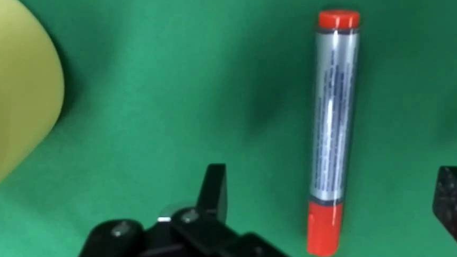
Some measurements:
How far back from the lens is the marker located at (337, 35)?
0.165 m
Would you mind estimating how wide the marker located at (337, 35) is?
0.017 m
